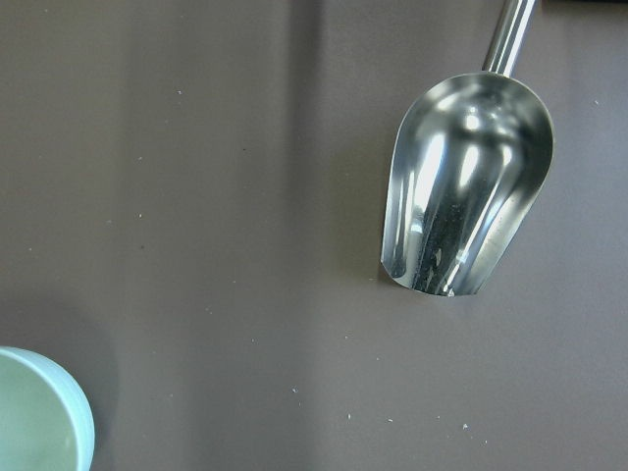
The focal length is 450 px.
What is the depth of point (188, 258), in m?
0.332
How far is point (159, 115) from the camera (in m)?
0.337
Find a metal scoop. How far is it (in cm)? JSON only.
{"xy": [472, 157], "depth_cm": 30.4}
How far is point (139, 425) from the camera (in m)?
0.331
